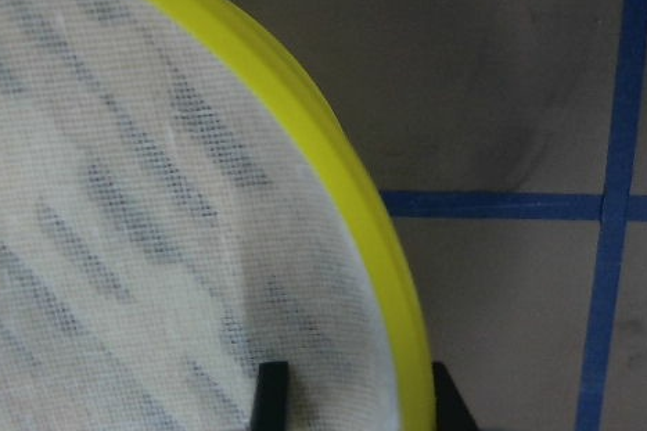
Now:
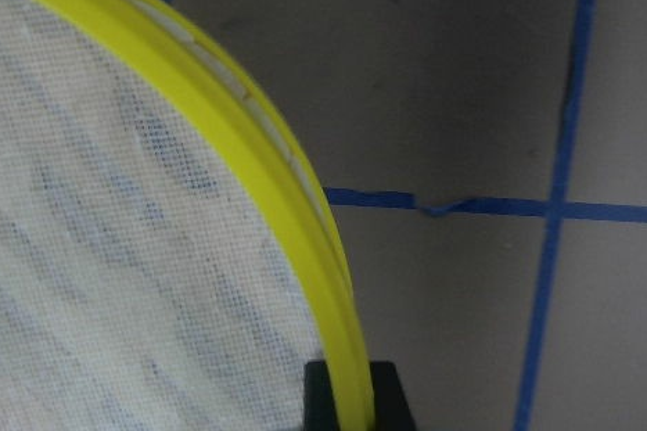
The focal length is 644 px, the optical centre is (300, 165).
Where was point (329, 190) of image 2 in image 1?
out of view
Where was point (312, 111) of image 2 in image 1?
out of view
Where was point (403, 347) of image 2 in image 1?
out of view
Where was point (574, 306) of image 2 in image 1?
out of view
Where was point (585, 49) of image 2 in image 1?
out of view
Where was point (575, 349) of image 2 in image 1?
out of view
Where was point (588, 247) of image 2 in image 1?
out of view
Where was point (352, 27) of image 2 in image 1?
out of view
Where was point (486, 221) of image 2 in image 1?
out of view
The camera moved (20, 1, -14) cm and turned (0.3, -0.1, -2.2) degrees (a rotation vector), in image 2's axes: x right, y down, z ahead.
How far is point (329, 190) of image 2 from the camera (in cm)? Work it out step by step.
In image 1: out of view, so can't triangulate
Depth ~ 37.9 cm
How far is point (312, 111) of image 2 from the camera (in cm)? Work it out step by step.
In image 1: out of view, so can't triangulate
Depth ~ 37.0 cm
